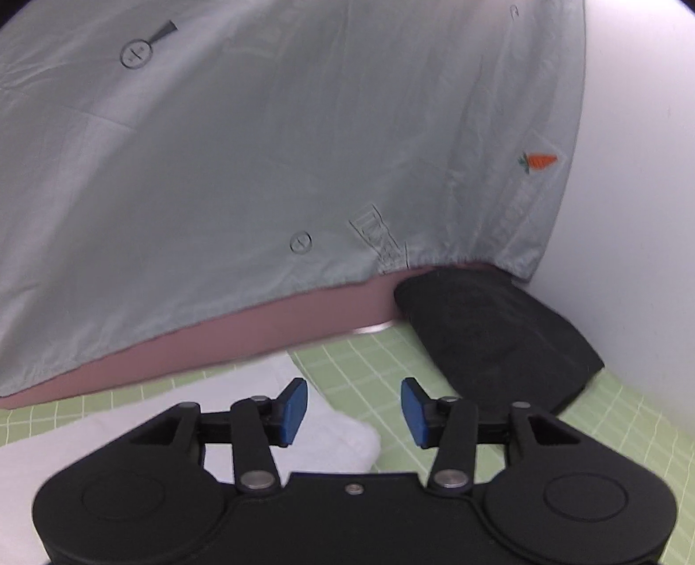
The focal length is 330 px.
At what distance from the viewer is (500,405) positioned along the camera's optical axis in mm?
307

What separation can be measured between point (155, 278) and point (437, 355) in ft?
1.094

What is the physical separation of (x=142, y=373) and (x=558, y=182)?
64.6 cm

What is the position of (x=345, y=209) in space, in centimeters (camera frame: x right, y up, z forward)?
(-0.2, 8.8, 39.0)

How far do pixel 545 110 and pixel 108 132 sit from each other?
1.876 feet

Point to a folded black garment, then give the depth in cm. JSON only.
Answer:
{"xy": [496, 337], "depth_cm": 38.6}

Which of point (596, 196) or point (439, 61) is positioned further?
point (596, 196)

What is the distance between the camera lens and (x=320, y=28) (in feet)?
0.798

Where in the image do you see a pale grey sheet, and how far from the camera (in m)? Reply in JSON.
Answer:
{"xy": [261, 150], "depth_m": 0.302}

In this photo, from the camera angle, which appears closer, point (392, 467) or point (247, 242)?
point (392, 467)

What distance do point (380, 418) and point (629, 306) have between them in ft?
1.372

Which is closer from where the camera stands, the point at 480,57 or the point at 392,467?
the point at 392,467

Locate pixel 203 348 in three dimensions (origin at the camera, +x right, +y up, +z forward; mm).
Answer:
(-164, -72, 346)

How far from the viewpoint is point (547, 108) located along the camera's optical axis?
406 millimetres

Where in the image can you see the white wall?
[638, 172]

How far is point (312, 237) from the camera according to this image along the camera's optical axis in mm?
388

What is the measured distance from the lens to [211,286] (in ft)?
1.122

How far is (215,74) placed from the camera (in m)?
0.225

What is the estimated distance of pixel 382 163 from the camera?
1.239 ft

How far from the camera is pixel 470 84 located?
0.357m
